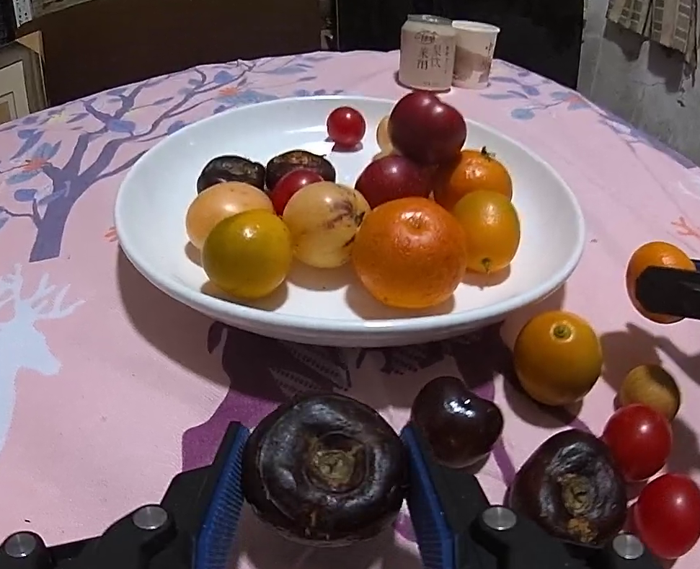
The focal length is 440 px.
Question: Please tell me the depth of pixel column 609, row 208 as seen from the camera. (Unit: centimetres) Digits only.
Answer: 29.5

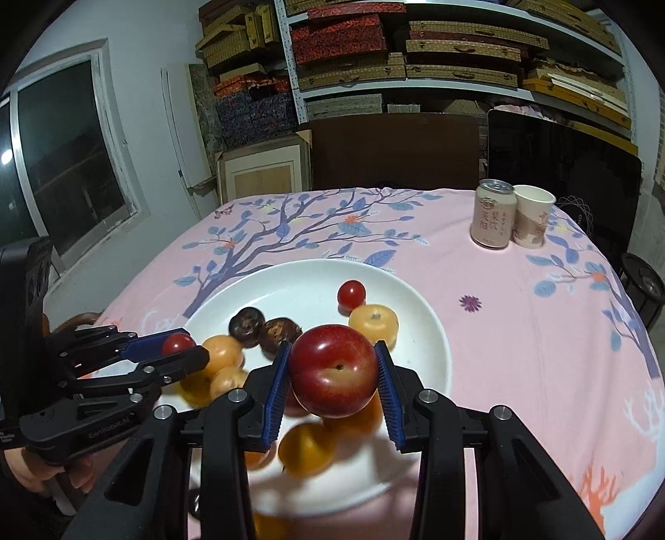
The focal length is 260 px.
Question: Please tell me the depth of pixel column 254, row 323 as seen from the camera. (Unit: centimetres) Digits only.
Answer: 24.1

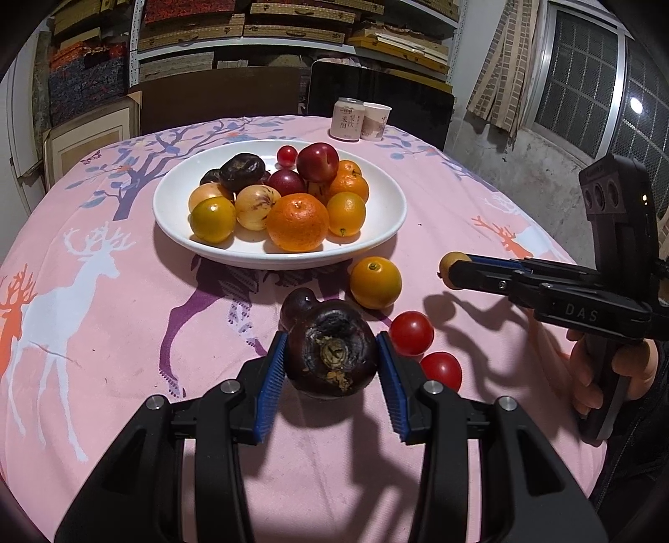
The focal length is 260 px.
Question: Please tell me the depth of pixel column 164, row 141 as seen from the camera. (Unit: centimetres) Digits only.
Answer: 39.8

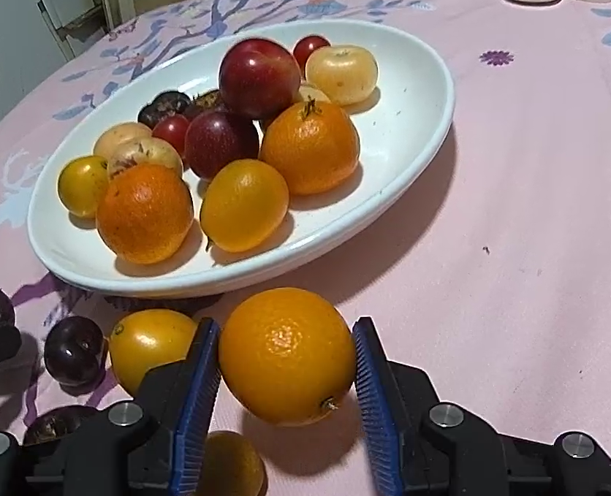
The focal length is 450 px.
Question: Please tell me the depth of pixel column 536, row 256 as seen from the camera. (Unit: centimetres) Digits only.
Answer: 16.5

